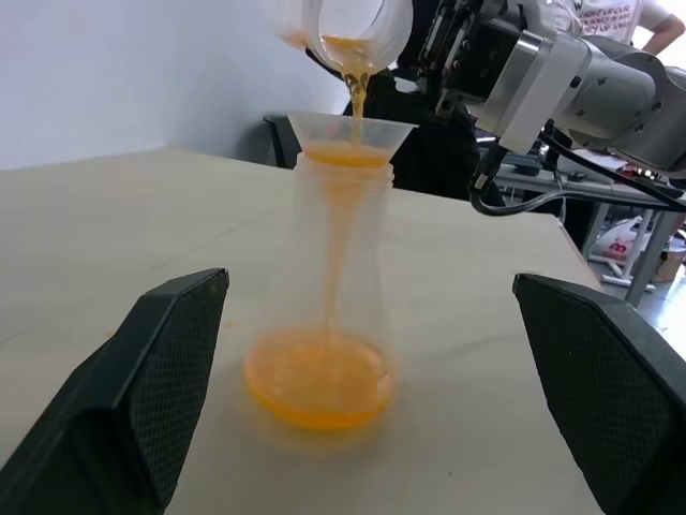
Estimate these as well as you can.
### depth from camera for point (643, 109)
23 centimetres

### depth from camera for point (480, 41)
19 centimetres

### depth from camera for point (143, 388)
6 centimetres

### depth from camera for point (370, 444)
21 centimetres

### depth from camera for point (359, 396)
23 centimetres

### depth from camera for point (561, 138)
27 centimetres

